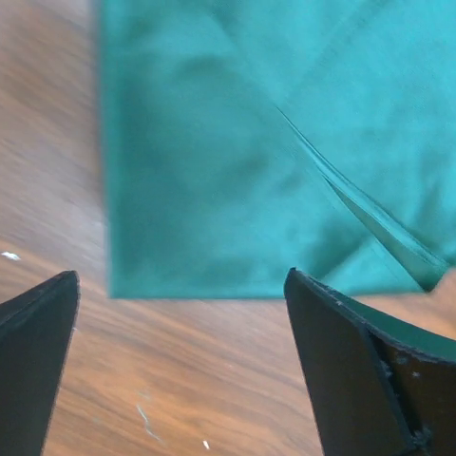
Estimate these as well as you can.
Give the distance from the end effector fingertips to the green cloth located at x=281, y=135. Tell me briefly.
Approximately 12.2 cm.
